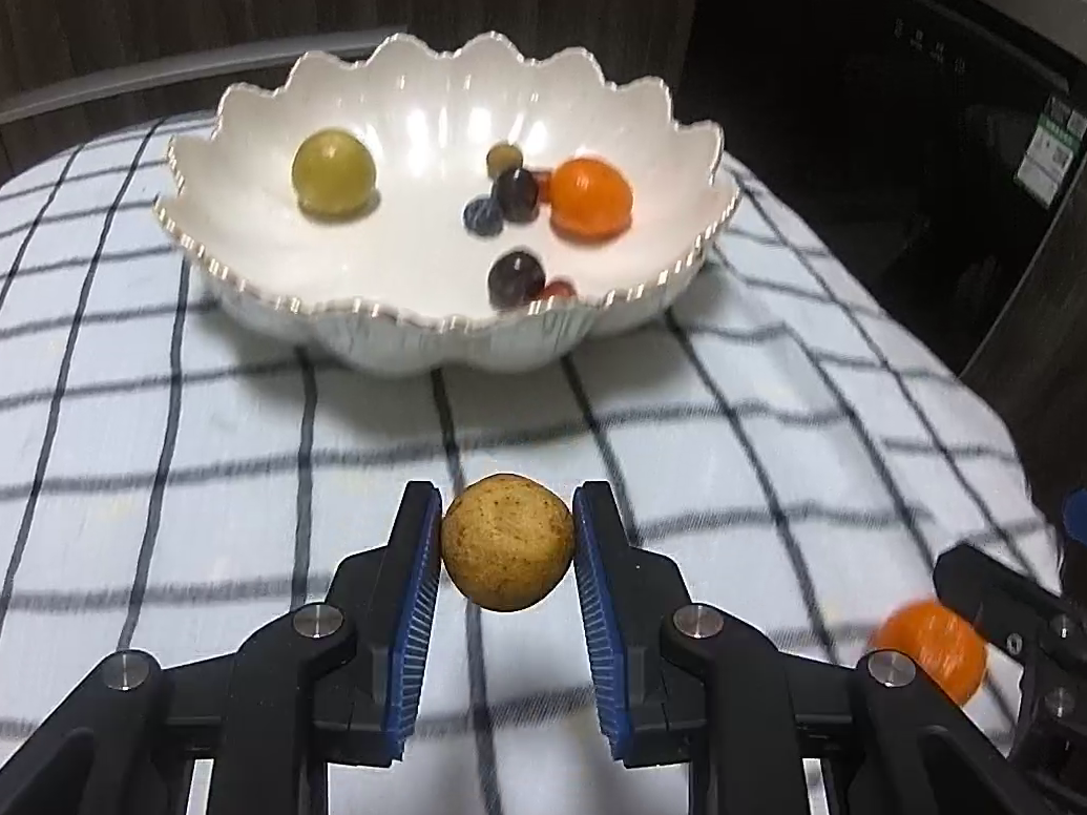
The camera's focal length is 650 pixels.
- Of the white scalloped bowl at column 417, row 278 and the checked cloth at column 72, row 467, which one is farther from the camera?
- The white scalloped bowl
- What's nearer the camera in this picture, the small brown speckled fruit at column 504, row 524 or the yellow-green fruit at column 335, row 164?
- The small brown speckled fruit
